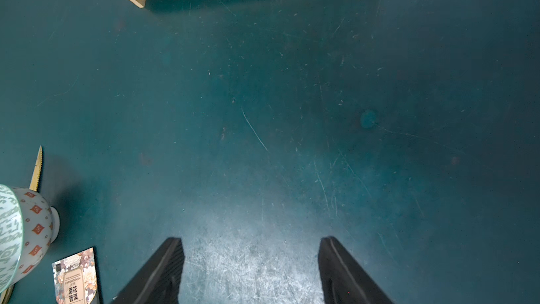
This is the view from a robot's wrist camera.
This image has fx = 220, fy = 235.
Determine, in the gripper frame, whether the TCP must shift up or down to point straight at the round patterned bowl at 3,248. down
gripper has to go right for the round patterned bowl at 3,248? nope
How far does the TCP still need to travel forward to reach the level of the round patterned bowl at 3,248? 5.2 inches
